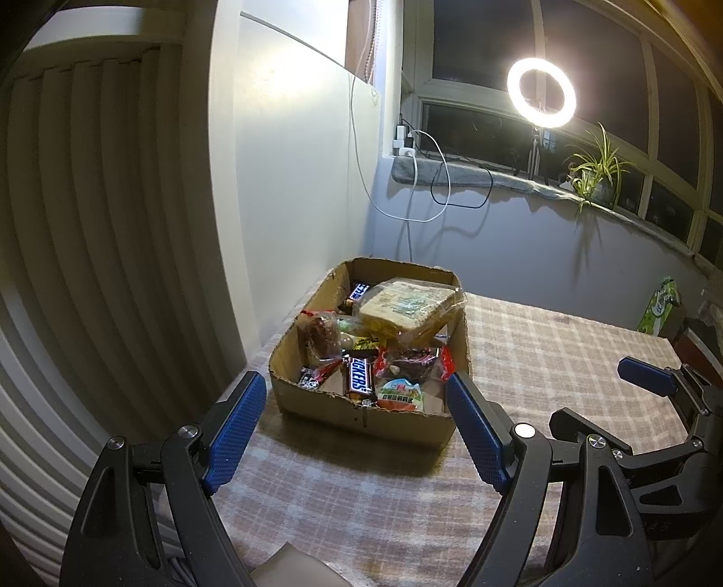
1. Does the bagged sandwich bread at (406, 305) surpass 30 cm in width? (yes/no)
no
